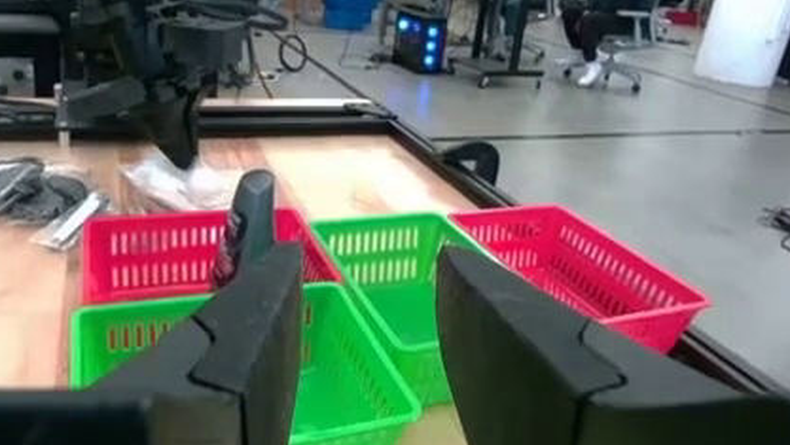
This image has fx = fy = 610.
Given the gripper's current pointing direction, how far ahead of the fingertips is the green tray at x=355, y=406?
A. 0.090 meters B. 0.175 meters
B
Self-check: in my camera frame, up or down to aim at the green tray at x=355, y=406?
A. up B. down
B
